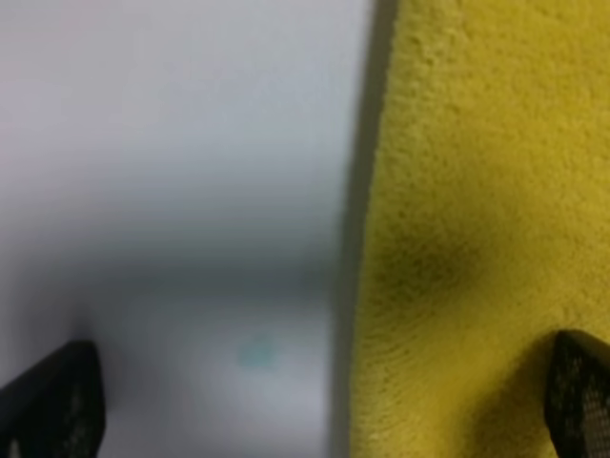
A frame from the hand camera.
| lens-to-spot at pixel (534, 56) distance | 10 centimeters |
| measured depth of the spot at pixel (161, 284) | 11 centimeters |
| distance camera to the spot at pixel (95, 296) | 11 centimeters |
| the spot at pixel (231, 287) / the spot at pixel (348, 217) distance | 3 centimeters |
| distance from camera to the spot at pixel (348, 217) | 11 centimeters |
